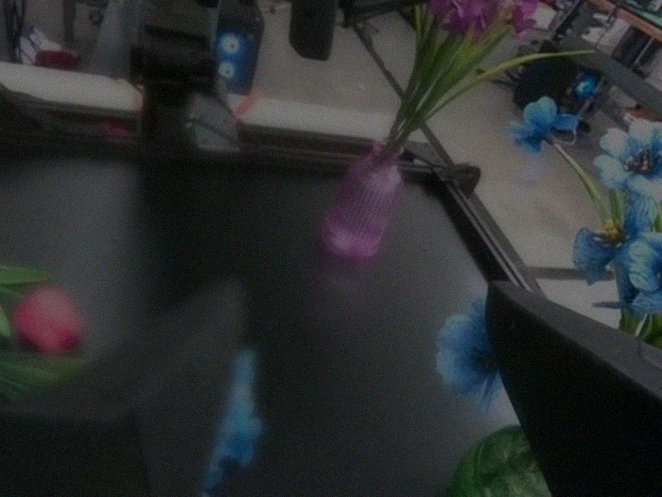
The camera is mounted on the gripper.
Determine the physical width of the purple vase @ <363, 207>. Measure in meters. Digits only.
0.058
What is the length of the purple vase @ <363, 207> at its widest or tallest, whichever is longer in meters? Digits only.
0.125
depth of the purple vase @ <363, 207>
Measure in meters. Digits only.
0.476
